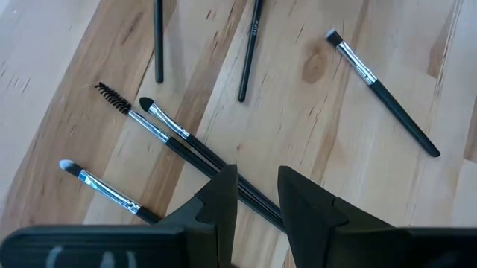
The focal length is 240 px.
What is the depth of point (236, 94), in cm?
16.9
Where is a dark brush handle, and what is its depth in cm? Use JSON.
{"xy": [378, 88], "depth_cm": 18.8}
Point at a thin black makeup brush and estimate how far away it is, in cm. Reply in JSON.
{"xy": [333, 38], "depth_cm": 18.5}
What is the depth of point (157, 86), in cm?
15.8
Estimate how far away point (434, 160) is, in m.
0.20
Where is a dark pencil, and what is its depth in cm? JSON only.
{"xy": [241, 100], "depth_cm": 16.8}
